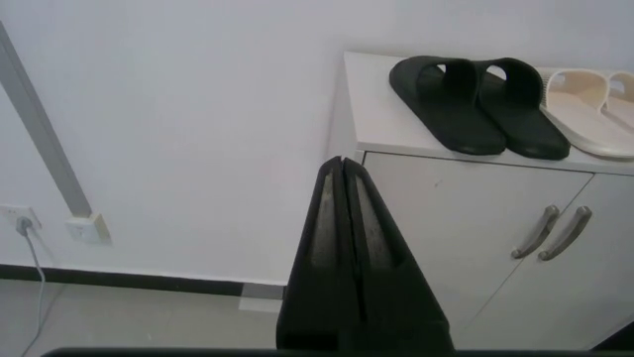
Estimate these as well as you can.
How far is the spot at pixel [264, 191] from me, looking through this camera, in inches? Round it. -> 23 in
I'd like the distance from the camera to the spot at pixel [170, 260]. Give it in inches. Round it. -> 27 in
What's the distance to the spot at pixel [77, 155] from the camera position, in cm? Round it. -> 53 cm
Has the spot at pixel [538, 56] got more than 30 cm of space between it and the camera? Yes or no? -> yes
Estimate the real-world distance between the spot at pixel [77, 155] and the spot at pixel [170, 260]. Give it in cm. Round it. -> 28 cm
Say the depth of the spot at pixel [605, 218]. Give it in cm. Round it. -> 31 cm
